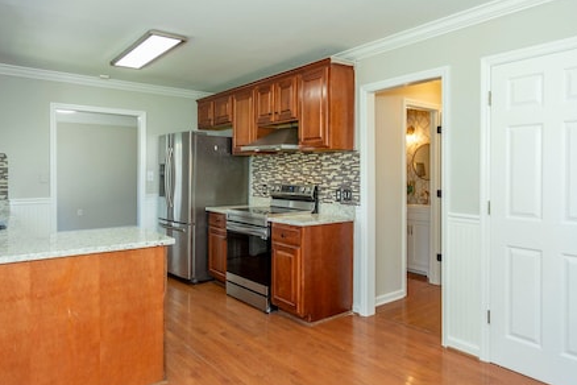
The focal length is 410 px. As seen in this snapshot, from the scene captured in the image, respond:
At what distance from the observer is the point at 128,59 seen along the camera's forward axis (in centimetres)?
396

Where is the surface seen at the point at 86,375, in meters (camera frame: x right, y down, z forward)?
(-1.08, 0.98, 2.34)

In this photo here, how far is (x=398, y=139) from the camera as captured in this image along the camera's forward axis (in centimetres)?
408

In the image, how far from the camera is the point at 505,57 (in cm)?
259

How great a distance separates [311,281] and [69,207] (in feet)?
16.8

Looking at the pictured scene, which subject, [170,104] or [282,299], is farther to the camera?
[170,104]

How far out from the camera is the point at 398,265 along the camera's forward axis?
4248 millimetres

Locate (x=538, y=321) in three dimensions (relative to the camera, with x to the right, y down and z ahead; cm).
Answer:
(155, 80, 253)

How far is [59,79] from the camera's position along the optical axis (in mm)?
4727

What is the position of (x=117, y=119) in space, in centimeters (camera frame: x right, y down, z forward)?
(-295, -128, 730)

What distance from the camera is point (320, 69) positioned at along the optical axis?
361 cm

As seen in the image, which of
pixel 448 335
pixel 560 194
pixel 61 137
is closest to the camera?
pixel 560 194

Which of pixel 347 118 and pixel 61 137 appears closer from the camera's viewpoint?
pixel 347 118

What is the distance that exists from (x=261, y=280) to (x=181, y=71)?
2427mm

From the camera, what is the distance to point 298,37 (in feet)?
11.1

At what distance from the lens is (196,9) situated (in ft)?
9.31

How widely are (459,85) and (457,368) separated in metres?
1.93

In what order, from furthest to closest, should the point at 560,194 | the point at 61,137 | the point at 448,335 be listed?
the point at 61,137, the point at 448,335, the point at 560,194

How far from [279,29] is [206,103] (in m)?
2.42

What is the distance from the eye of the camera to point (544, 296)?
8.17 feet

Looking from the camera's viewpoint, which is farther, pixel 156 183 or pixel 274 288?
pixel 156 183

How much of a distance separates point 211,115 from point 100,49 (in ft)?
5.51

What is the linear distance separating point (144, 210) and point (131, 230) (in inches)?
103
